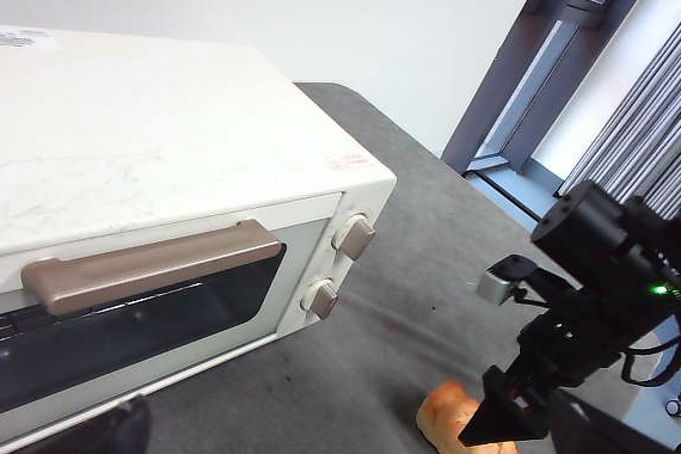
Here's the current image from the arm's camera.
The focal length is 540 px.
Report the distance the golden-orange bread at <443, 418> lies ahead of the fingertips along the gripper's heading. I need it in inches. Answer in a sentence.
Only counting the approach direction, the golden-orange bread at <443, 418> is forward of the fingertip plane by 12.5 inches.

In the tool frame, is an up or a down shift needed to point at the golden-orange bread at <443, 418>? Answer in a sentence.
For pointing at the golden-orange bread at <443, 418>, the required vertical shift in gripper coordinates is down.

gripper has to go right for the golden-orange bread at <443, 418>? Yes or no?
Yes

